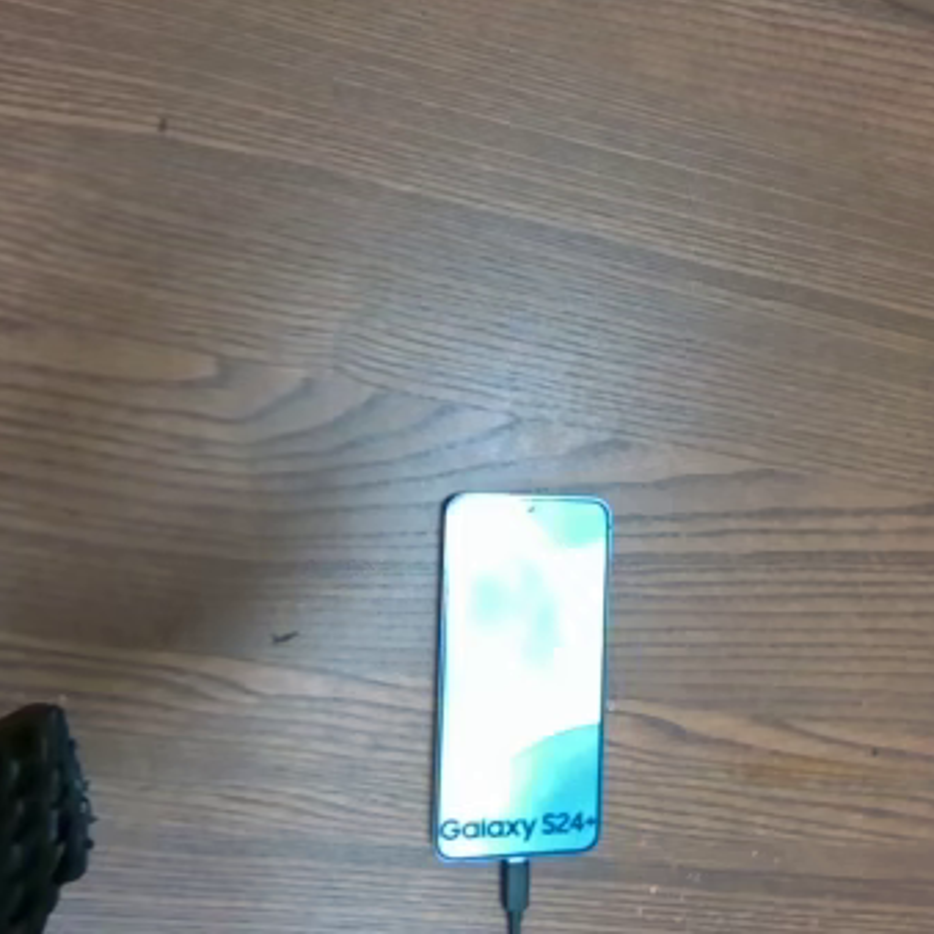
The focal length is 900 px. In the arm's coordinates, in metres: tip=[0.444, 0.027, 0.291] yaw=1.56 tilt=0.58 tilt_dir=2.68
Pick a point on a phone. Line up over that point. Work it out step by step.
Phone: at (524, 544)
Going straight down, the gripper lands at: (314, 559)
Offset right in the picture ~ 0.090 m
Offset up in the picture ~ 0.007 m
Picture right, in the arm's axes = (cos(yaw), sin(yaw)) = (cos(1.56), sin(1.56)) = (0.011, 1.000)
Picture up, in the arm's axes = (-sin(yaw), cos(yaw)) = (-1.000, 0.011)
Move = offset right * picture right + offset up * picture up = 0.090 * (0.011, 1.000) + 0.007 * (-1.000, 0.011) = (-0.006, 0.090) m
New position = tip + move = (0.444, 0.027) + (-0.006, 0.090) = (0.438, 0.117) m
Distance to move = sqrt((-0.006)**2 + 0.090**2) = 0.090 m
Lined up before moving (within 0.02 m)? 0.090 >= 0.02, so no
